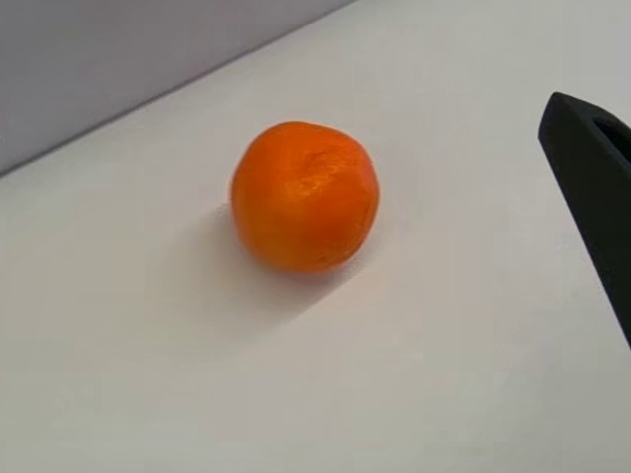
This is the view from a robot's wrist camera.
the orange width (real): 7.4 cm
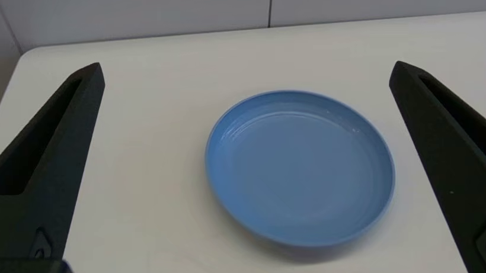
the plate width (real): 19.6 cm
